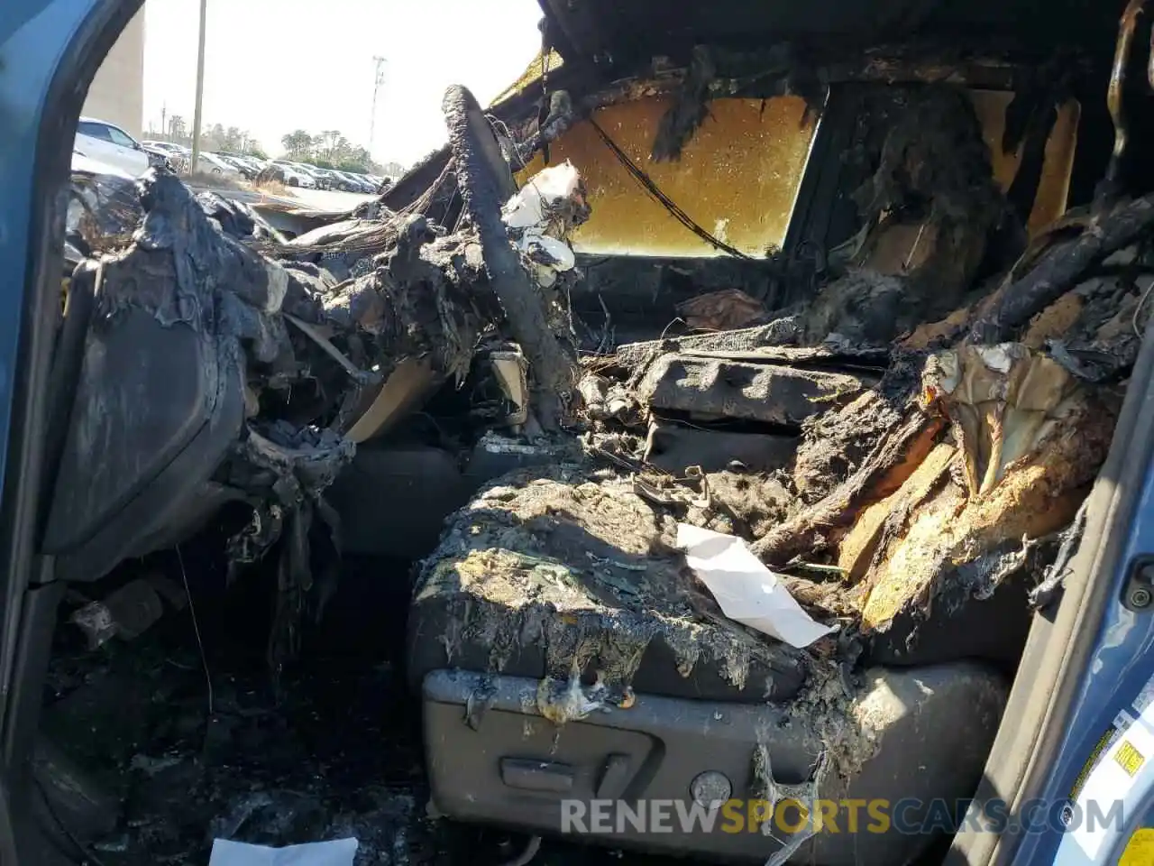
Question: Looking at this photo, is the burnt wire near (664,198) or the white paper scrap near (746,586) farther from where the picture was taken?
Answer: The burnt wire.

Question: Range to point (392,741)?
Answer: 180.1 cm.

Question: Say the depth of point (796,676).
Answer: 151.3 cm.

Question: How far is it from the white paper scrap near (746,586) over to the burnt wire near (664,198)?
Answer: 152.5 cm.

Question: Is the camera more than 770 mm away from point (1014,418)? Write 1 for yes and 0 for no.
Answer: 1

